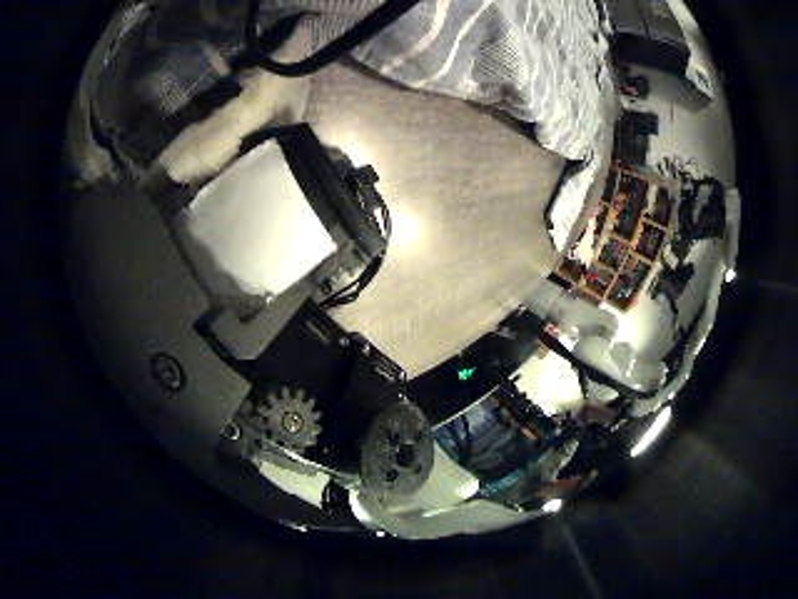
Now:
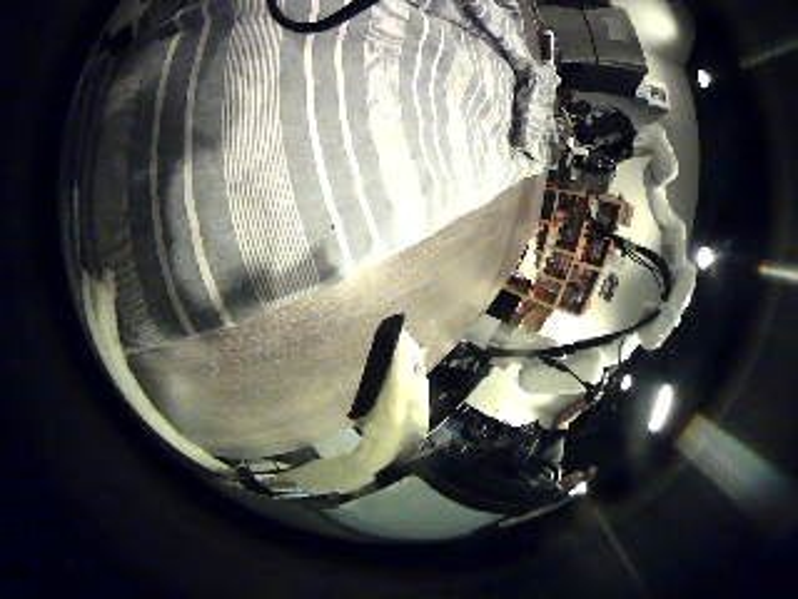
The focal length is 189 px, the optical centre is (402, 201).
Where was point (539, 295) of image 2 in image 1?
[591, 284]
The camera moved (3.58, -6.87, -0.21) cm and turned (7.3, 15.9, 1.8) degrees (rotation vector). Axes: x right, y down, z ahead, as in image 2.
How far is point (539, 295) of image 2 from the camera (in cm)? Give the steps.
In image 1: (591, 284)
Lens distortion: too large to triangulate
Estimated depth ≈ 200.6 cm
